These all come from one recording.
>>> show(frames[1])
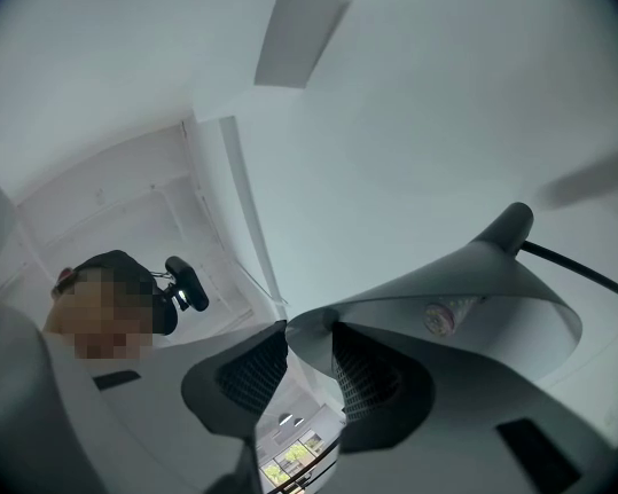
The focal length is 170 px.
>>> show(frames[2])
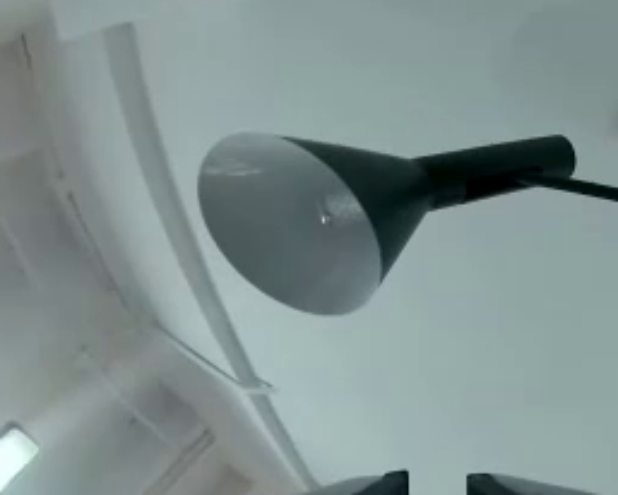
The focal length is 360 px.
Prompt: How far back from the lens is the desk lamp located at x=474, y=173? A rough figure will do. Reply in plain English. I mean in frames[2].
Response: Maybe 24 cm.

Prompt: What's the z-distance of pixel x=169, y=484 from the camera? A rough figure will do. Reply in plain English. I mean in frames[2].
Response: 266 cm.

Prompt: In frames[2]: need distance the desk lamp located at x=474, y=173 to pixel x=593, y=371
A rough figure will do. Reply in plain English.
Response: Close to 38 cm.

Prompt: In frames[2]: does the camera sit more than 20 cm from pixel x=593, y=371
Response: yes

